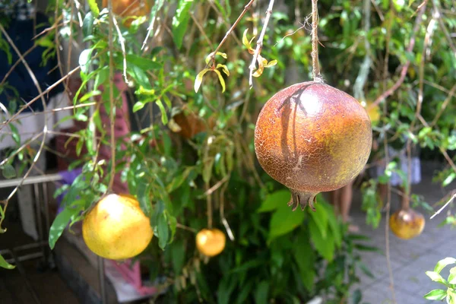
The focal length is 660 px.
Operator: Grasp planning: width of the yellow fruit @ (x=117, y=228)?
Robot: Approx. 2.6 inches.
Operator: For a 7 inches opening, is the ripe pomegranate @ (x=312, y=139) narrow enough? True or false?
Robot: True.
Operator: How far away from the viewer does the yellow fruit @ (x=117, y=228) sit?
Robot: Approx. 24.2 inches.
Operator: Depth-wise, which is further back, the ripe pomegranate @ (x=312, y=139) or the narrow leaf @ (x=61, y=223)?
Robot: The narrow leaf.
